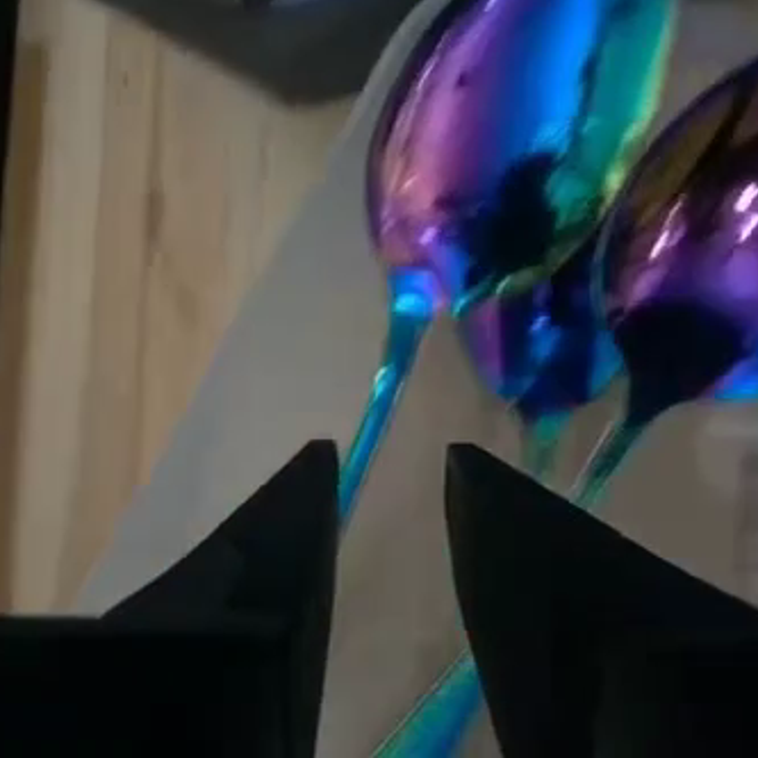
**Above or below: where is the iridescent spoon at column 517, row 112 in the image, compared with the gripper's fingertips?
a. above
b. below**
a

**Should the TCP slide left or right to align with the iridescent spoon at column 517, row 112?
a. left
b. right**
b

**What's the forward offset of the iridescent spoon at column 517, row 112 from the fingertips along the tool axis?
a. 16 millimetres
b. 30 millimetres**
b

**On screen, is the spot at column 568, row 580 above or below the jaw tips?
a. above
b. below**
b

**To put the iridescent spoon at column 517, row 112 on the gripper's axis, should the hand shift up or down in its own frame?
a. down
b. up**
b

